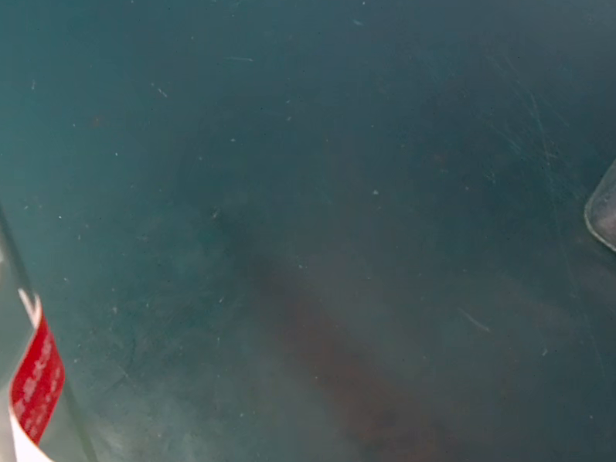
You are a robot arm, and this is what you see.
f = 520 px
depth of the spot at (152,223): 22.1 cm
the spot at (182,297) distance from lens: 21.0 cm
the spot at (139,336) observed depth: 20.3 cm
